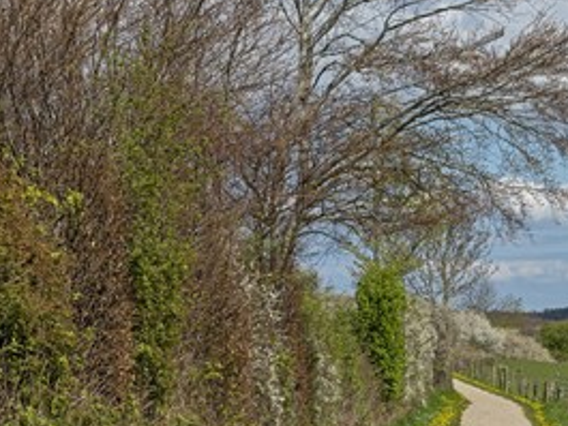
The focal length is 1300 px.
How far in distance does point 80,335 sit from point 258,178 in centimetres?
847

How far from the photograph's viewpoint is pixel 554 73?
25276mm

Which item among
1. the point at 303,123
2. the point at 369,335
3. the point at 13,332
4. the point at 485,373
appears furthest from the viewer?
the point at 485,373

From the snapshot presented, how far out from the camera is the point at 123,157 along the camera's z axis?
45.7 feet

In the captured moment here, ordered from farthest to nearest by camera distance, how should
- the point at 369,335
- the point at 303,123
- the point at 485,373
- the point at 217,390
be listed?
the point at 485,373, the point at 369,335, the point at 303,123, the point at 217,390

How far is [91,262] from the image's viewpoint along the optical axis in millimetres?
13315

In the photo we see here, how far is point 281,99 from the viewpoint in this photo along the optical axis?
2308 cm

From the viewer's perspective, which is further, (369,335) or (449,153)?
(369,335)

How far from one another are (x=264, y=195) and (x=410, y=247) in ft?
41.0

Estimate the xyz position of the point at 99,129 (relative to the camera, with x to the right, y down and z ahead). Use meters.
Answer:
(-1.93, -0.88, 13.76)

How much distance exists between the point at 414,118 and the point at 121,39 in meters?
10.8

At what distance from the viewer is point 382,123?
2488 cm

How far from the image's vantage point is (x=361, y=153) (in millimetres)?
23906

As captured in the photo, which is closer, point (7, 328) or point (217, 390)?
point (7, 328)

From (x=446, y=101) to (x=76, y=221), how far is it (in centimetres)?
1351

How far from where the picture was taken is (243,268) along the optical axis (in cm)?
1751

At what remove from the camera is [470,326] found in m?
73.9

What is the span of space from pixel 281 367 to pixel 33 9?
274 inches

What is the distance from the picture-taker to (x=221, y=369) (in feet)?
52.2

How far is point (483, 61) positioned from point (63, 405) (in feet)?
49.4

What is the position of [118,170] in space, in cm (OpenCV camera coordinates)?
(-174, -45, 1384)

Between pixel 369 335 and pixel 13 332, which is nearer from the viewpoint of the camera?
pixel 13 332

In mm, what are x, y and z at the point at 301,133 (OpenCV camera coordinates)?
(294, -1347, 22053)
